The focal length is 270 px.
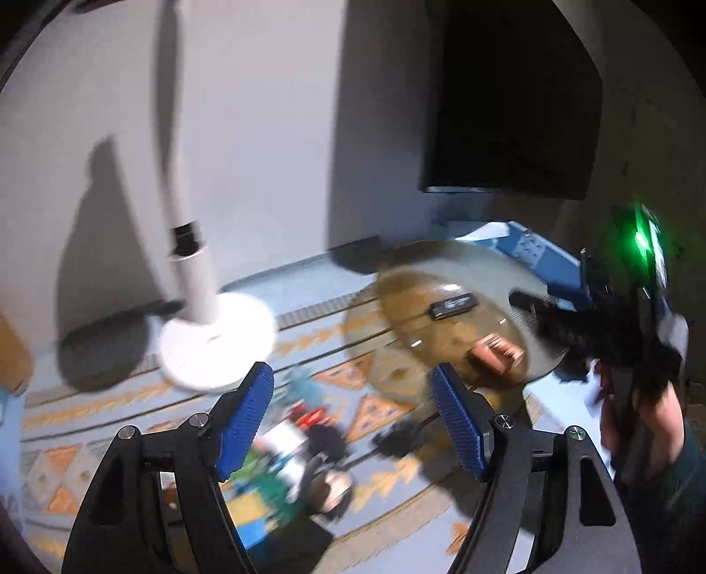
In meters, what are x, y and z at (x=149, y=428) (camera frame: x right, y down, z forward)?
(-0.215, 0.143, 0.206)

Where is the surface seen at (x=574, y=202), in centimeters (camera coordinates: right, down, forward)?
(102.7, -42.5, 86.3)

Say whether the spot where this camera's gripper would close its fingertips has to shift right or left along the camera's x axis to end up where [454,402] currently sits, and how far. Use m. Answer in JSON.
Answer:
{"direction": "right", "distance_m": 0.038}

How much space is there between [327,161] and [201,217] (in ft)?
0.621

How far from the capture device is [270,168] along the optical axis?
0.319 m

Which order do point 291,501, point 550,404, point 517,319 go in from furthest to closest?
point 517,319, point 550,404, point 291,501

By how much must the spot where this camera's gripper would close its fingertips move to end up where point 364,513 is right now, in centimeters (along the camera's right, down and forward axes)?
(1.3, 15.2, 4.6)

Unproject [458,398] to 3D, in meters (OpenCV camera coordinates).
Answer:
(0.039, 0.037, 0.087)

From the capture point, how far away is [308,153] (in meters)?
0.332

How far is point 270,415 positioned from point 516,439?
0.242 meters

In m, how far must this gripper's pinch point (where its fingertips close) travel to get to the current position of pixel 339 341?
0.204

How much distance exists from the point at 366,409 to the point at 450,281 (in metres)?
0.249

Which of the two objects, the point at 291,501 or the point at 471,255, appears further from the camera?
the point at 471,255

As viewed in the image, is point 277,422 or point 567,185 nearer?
point 277,422

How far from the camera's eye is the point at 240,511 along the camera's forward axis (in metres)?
0.143

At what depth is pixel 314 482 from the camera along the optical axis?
0.559 ft

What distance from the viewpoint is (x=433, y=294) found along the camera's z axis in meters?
0.398

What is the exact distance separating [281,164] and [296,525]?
0.402 m

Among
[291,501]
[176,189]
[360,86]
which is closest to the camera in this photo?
[291,501]

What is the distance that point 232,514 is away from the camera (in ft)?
0.461

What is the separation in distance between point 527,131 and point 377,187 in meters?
0.320

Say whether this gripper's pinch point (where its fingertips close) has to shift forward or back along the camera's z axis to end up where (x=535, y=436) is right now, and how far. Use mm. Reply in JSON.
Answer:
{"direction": "back", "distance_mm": 69}

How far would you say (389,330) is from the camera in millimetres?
354

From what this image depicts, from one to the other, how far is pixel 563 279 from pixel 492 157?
0.305 metres

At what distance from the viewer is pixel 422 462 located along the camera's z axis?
216 mm

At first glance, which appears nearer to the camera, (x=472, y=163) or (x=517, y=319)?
(x=472, y=163)

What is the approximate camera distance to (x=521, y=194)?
0.455 meters
